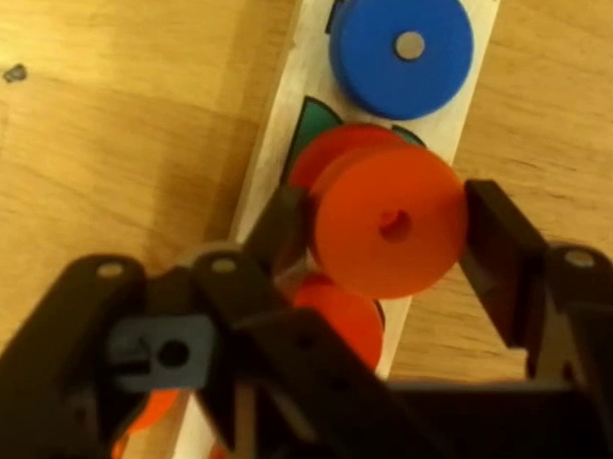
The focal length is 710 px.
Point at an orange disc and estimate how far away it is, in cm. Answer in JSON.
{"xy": [386, 192], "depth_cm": 15.6}
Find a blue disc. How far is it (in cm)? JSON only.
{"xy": [399, 87], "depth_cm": 18.1}
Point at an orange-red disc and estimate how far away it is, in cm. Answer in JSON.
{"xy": [348, 310], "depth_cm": 18.3}
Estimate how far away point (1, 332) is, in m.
0.194
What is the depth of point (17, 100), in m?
0.188
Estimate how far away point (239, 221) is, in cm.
19.3
